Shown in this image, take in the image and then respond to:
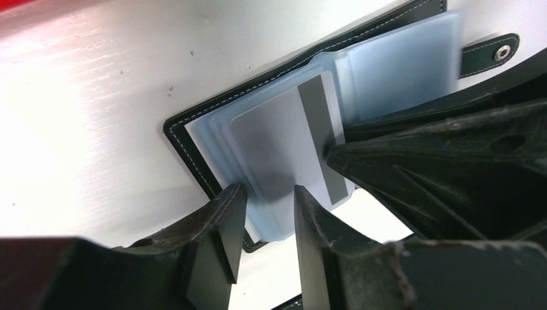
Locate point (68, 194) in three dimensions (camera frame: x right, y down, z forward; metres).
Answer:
(-0.091, 0.016, 0.121)

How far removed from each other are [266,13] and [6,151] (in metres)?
0.116

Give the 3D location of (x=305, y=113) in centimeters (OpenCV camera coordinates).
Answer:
(1.4, -2.2, 14.1)

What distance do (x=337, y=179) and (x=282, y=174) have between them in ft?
0.123

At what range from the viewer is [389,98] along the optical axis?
157 mm

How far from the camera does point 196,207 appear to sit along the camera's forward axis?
15.2cm

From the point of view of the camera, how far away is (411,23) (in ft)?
0.479

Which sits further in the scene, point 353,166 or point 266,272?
point 266,272

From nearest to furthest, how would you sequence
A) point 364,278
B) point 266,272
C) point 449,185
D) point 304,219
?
point 364,278 < point 304,219 < point 449,185 < point 266,272

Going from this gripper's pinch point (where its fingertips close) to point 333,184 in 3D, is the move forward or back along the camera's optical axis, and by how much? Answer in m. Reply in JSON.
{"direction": "forward", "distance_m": 0.020}

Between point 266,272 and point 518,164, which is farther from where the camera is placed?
point 266,272

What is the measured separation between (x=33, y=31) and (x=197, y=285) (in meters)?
0.100

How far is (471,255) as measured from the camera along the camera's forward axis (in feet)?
0.104

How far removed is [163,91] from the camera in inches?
4.63

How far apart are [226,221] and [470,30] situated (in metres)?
0.190

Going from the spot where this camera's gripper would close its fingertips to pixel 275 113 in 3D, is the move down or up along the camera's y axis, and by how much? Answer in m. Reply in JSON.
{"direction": "up", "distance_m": 0.038}

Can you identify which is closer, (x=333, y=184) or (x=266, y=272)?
(x=333, y=184)

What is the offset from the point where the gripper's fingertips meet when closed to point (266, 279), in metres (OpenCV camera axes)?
(-0.004, 0.074, 0.059)

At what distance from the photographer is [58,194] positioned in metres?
0.120

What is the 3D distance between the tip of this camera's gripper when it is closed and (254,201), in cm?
1.4

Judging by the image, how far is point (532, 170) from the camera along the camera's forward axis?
0.303 feet

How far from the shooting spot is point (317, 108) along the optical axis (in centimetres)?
14.2

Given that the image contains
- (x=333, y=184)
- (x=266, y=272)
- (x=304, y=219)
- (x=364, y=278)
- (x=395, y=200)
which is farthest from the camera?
(x=266, y=272)

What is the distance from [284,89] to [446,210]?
9.1 cm

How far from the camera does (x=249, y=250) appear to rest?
0.603ft

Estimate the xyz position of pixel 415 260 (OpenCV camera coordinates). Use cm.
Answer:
(1.6, 1.2, 3.1)
